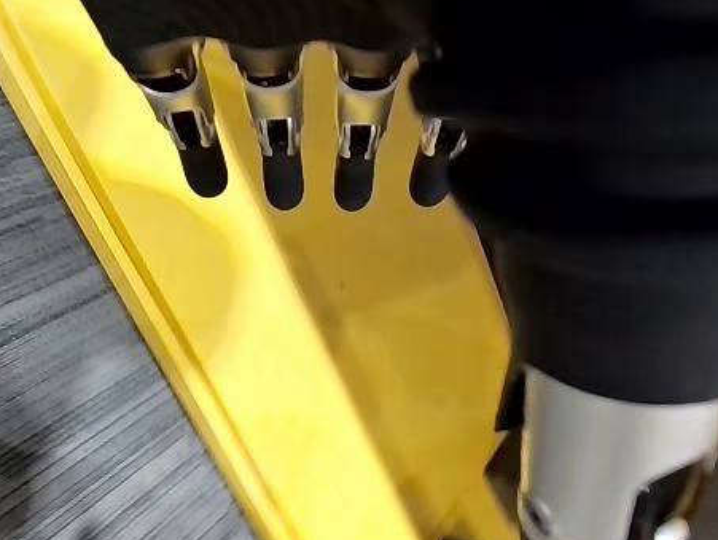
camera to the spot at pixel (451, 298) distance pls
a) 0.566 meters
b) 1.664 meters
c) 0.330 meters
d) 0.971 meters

a) 0.566 meters

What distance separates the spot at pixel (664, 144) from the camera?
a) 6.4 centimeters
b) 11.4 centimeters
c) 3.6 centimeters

a) 6.4 centimeters

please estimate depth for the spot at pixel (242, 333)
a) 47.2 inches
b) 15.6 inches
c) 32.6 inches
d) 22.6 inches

b) 15.6 inches

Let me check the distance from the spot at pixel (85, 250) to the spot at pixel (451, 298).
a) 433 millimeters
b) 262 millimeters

a) 433 millimeters

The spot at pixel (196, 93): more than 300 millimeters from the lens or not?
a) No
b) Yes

a) No

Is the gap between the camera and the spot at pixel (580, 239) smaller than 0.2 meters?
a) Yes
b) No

a) Yes

